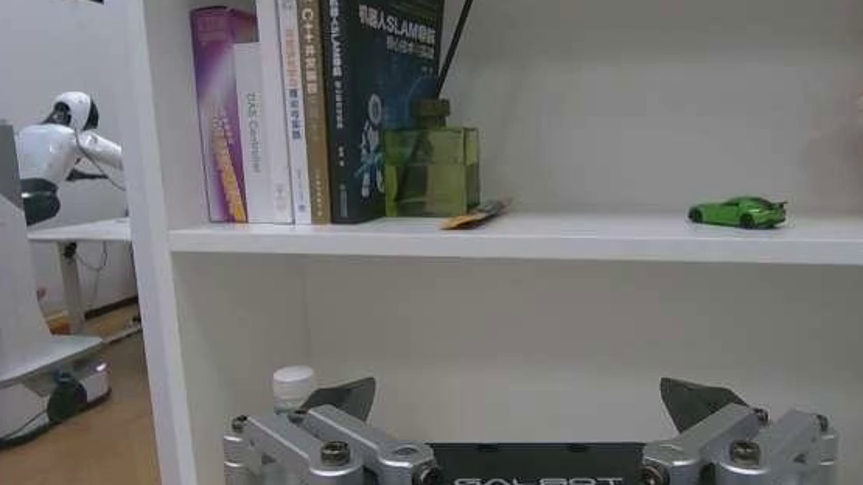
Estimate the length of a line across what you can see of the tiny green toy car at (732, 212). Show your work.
Real span ≈ 7.7 cm
Edges: (689, 212), (784, 212)
Span in pixels = 784 - 689 = 95 px
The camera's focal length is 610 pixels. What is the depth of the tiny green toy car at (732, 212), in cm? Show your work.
Depth = focal length × real span / span in pixels = 610 × 7.7 / 95 = 49.4 cm
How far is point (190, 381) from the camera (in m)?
0.587
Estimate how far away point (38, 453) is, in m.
2.347
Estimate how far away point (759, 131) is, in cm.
65.5
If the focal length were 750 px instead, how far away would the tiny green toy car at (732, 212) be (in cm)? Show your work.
Depth = focal length × real span / span in pixels = 750 × 7.7 / 95 = 60.8 cm
